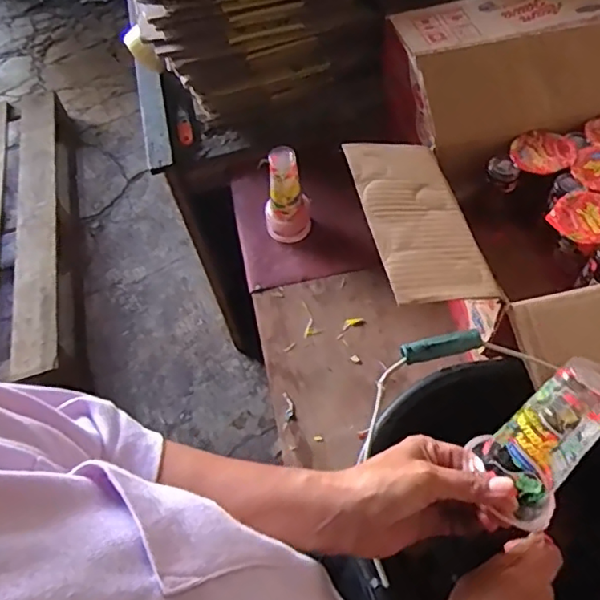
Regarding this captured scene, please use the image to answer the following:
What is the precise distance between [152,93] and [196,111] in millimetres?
86

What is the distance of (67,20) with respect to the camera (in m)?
2.493

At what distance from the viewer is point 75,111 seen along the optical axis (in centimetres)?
214.2

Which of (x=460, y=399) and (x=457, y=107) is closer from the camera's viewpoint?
(x=460, y=399)

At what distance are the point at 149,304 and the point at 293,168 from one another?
977 millimetres

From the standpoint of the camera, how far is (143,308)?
1.697m

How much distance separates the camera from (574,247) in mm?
636

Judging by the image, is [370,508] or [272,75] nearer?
[370,508]

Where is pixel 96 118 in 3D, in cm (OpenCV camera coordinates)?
(-78.2, -70.4, 216.0)

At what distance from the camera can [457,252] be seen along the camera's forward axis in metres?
0.588

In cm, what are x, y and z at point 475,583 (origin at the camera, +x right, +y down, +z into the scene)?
(12.3, 19.5, 42.0)

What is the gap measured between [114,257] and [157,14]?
1.055 m

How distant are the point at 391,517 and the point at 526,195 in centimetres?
45.6

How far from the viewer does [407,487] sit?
0.404m

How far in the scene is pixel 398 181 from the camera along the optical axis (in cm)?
63.2

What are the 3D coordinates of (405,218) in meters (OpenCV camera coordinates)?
(0.113, -0.089, 0.603)

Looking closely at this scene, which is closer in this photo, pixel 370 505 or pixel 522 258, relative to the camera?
pixel 370 505

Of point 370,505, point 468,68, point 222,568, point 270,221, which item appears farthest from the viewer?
point 270,221

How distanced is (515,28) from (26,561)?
84.8 centimetres

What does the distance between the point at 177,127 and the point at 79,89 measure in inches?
55.25

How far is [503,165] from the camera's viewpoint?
68.0cm

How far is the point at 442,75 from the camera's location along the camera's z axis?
67.0cm

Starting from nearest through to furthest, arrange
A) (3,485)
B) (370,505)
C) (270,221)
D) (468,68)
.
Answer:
(3,485)
(370,505)
(468,68)
(270,221)
